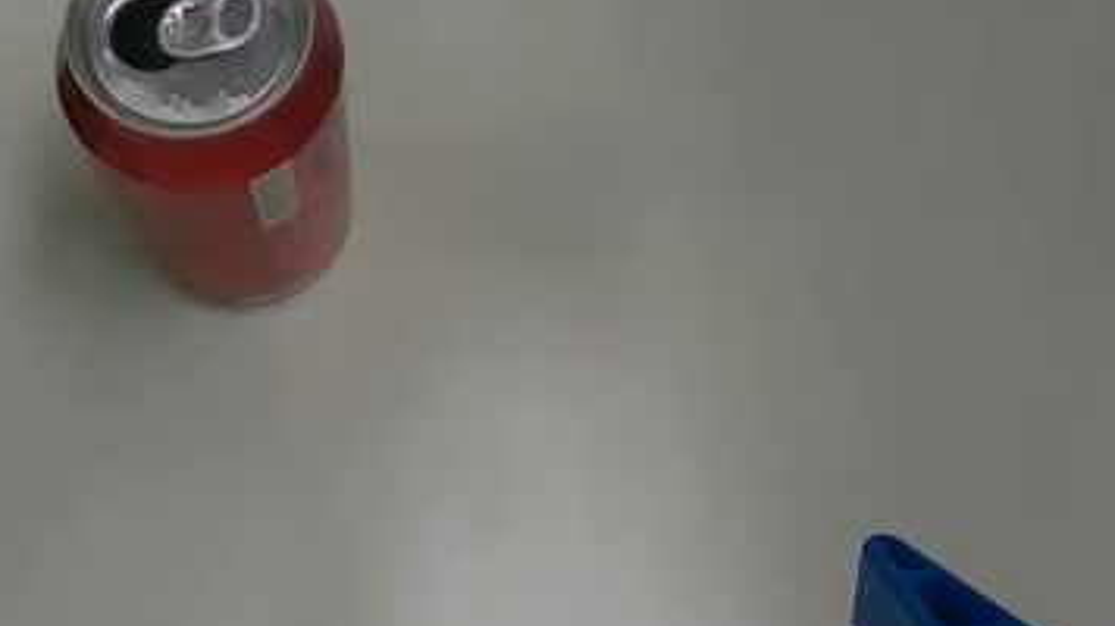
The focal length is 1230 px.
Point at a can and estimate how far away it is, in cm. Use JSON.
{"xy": [205, 114], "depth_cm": 26.7}
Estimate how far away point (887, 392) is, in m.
0.38
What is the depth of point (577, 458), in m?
0.37
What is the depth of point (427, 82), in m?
0.41
